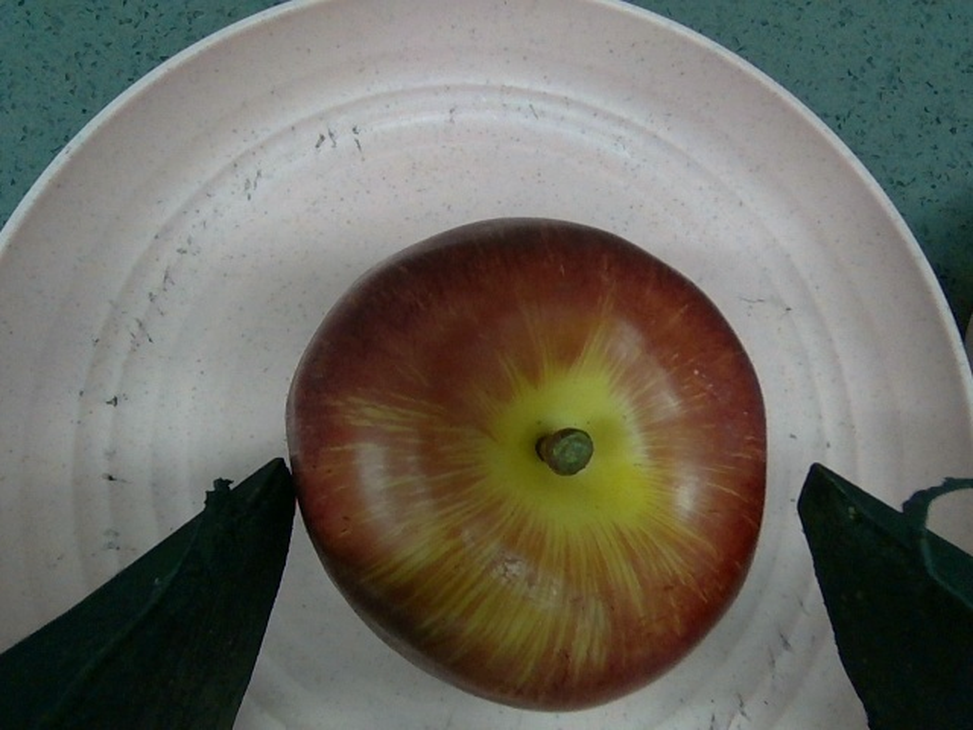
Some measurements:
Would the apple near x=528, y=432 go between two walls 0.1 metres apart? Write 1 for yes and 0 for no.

1

